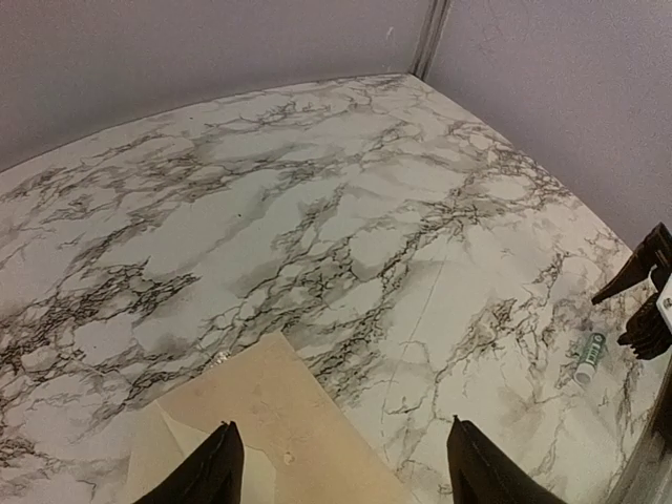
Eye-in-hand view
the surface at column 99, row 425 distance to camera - 19.8 cm.
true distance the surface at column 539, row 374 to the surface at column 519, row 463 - 8.9 cm.
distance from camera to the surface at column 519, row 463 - 22.7 cm.
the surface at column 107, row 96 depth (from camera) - 40.8 cm.
